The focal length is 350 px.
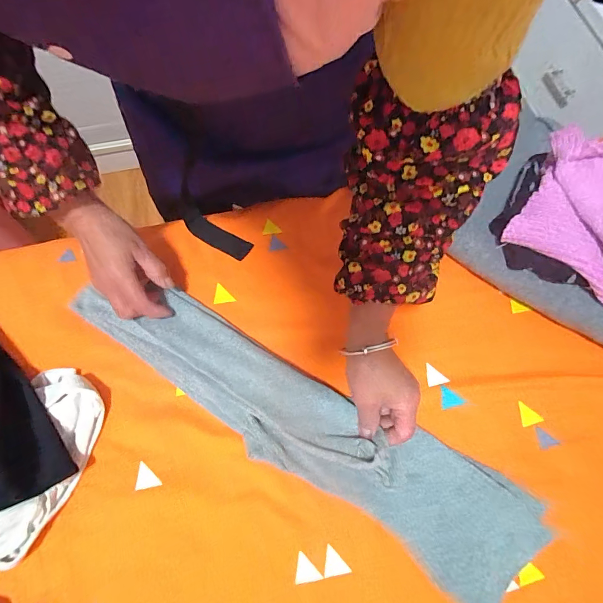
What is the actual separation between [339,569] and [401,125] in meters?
0.398

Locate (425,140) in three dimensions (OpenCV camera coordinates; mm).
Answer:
(84, -110, 260)

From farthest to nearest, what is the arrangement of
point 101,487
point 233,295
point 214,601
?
1. point 233,295
2. point 101,487
3. point 214,601

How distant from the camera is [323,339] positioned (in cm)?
42.5

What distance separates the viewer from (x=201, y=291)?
1.438 ft

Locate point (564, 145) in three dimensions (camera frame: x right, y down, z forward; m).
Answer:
(0.287, -0.169, 0.422)

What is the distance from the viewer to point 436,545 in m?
0.338

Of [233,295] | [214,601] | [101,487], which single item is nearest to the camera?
[214,601]

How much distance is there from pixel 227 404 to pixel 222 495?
0.308 feet

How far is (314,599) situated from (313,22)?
0.445 meters

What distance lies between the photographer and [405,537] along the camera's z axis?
0.341 meters

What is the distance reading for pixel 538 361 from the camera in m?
0.450

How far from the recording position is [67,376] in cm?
37.7

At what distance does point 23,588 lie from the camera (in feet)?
1.007

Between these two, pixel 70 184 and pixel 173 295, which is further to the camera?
pixel 173 295

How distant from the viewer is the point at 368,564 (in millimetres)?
337

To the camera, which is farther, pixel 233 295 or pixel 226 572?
pixel 233 295

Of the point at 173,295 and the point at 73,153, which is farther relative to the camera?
the point at 173,295

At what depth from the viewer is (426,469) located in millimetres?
368

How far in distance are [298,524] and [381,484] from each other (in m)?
0.096

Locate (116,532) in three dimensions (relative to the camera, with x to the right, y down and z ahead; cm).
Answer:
(-18.6, 23.3, 32.9)

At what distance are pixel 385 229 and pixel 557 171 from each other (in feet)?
0.884

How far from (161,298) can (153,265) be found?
5.1 centimetres
